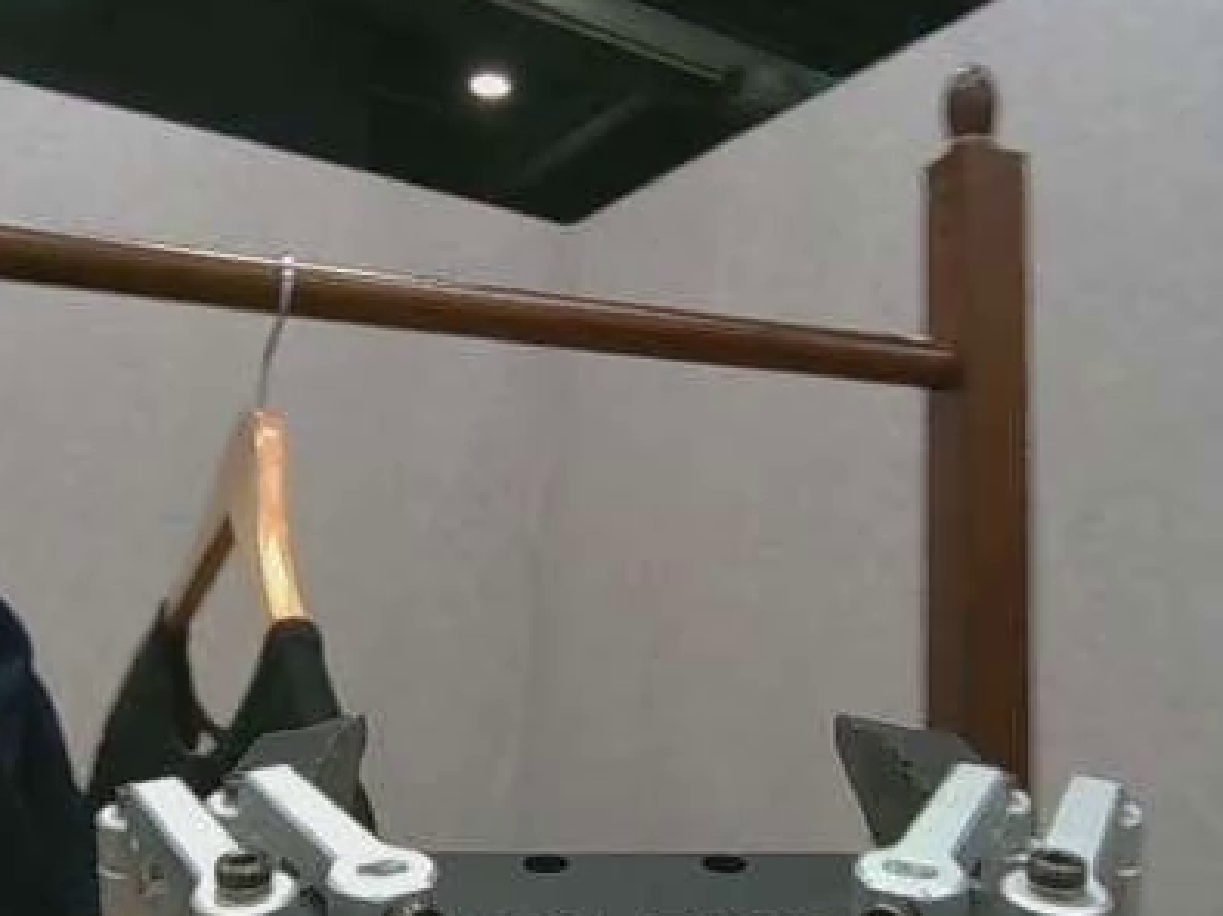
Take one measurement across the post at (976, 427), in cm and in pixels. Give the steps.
True size: about 4.4 cm
Edge pixels: (927, 427), (1026, 427)
Apparent size = 1026 - 927 = 99 px
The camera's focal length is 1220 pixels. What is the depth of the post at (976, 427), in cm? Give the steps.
Distance = focal length * true size / apparent size = 1220 * 4.4 / 99 = 54.2 cm
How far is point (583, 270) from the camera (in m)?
2.598
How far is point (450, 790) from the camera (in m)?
2.407
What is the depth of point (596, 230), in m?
2.495
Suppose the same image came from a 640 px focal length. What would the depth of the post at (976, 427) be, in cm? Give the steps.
Distance = focal length * true size / apparent size = 640 * 4.4 / 99 = 28.4 cm
